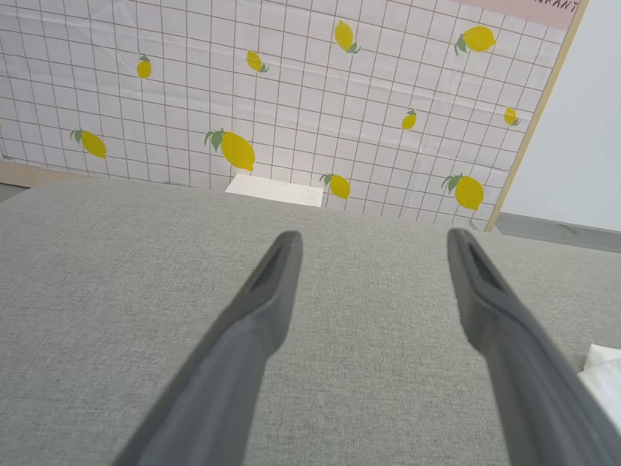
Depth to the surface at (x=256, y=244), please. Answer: 13.4 in
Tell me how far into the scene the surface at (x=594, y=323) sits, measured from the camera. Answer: 11.4 in
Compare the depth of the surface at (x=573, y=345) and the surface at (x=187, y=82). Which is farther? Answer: the surface at (x=187, y=82)
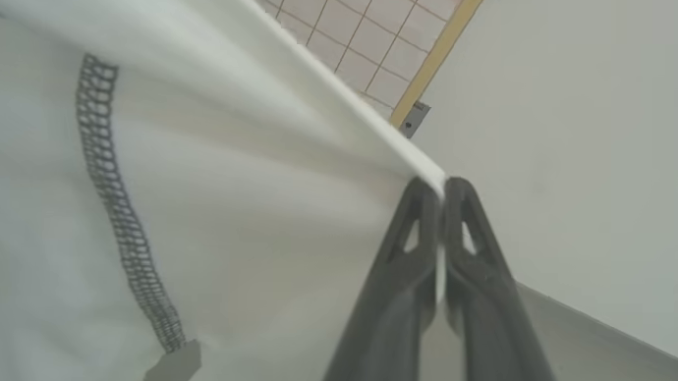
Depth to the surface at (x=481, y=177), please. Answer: 36.8 in
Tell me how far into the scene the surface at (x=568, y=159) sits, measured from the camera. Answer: 34.1 in
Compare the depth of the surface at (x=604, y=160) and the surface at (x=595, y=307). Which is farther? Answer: the surface at (x=595, y=307)
